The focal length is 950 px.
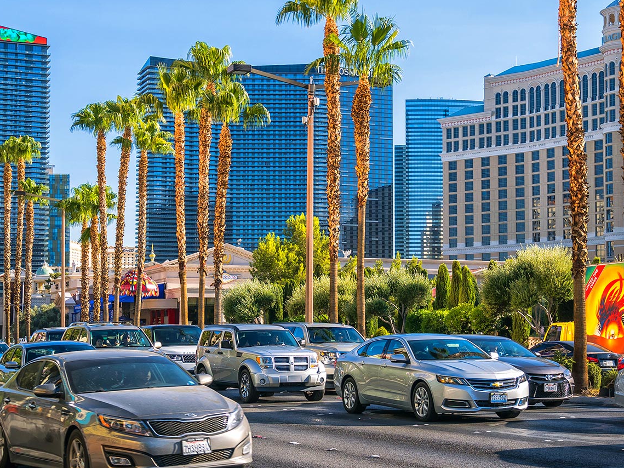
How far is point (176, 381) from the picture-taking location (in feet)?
36.7

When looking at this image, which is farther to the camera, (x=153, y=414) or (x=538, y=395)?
(x=538, y=395)

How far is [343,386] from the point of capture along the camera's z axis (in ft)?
62.5

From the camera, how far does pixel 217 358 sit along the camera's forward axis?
919 inches

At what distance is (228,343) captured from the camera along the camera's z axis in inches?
905

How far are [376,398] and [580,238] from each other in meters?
8.25

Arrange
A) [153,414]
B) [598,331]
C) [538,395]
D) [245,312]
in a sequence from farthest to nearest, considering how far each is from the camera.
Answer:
[245,312] → [598,331] → [538,395] → [153,414]

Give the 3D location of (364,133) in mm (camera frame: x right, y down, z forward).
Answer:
(1891, -3616, 33904)

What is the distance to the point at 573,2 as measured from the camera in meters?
24.1

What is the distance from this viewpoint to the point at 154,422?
9.71 metres

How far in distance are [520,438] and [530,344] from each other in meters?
27.3

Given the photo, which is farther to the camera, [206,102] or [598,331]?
[206,102]

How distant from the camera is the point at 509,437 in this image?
14.4m

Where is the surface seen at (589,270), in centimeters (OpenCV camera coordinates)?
(1176, 155, 3984)

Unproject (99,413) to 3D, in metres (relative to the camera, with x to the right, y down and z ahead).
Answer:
(-2.18, 1.84, 9.85)

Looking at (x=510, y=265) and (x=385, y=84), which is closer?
(x=385, y=84)

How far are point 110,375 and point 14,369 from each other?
157 inches

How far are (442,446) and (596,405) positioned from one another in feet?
28.2

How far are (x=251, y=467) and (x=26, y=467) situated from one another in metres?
2.79

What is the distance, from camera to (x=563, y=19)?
24.1 meters

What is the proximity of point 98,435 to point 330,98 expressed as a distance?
81.3 feet

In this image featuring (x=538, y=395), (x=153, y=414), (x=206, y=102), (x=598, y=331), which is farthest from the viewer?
(x=206, y=102)

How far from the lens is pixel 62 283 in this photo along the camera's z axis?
54849mm
